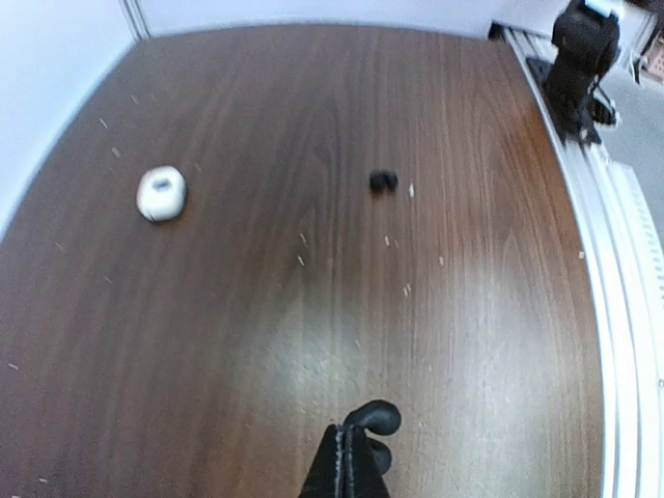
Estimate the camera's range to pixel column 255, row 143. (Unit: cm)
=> 36.0 cm
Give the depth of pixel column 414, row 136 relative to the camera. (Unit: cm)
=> 36.1 cm
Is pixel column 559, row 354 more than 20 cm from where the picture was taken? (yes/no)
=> Yes
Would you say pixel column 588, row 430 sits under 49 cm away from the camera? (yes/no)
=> Yes
